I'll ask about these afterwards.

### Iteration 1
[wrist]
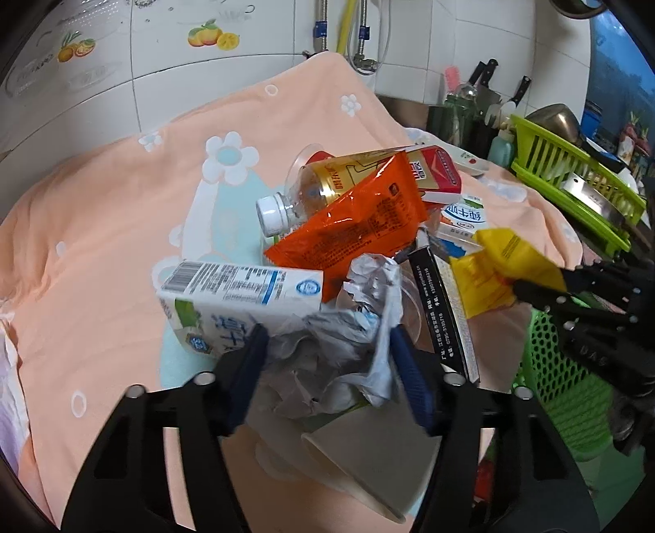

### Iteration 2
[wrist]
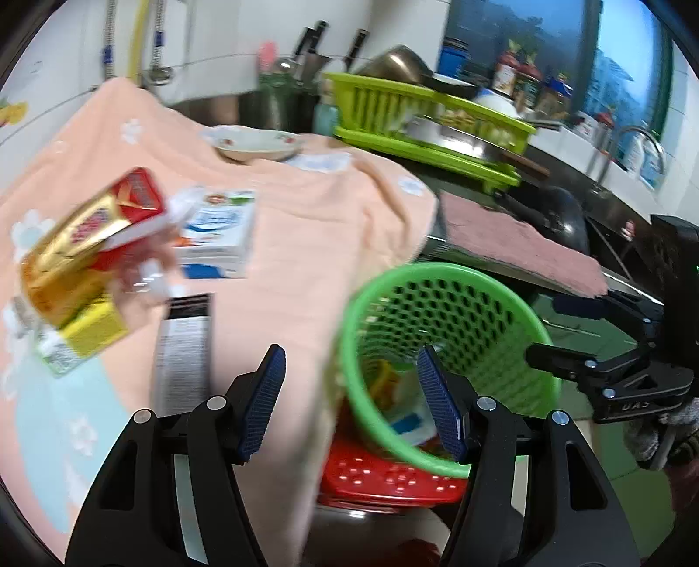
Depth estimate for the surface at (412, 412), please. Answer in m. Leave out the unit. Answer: 0.272
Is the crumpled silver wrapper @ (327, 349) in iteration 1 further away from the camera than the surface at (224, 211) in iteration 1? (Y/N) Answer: N
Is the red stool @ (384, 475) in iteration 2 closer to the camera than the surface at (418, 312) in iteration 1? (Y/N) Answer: N
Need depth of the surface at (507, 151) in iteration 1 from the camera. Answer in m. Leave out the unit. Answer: 0.477
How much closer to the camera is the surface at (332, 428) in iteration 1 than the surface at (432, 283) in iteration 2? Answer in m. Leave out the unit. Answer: 0.256
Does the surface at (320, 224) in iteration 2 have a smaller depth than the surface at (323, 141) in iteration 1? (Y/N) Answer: Y
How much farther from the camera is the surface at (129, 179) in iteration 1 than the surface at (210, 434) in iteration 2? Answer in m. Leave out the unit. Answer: 0.208
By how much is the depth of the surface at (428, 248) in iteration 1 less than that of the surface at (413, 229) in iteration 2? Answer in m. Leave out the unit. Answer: 0.146
